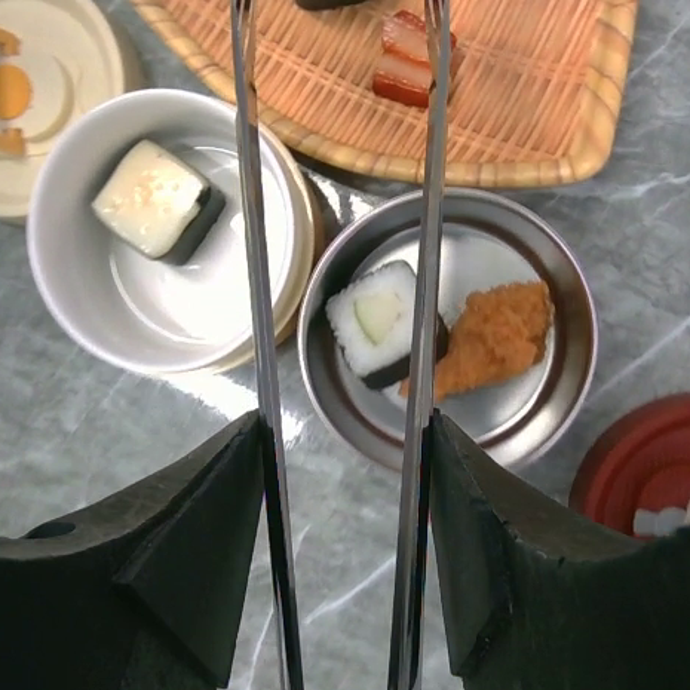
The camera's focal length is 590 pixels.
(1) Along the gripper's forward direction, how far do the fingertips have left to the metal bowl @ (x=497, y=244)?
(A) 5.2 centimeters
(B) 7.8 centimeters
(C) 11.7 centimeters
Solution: (C)
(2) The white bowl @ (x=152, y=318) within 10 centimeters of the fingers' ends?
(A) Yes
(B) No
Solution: (B)
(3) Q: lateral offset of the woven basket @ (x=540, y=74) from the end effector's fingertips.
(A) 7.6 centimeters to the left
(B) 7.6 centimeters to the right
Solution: (B)
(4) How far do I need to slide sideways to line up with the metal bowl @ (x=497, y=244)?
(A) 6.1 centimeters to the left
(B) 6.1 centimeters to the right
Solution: (B)
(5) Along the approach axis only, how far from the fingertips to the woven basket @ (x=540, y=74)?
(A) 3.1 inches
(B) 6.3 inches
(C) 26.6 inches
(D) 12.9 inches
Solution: (B)
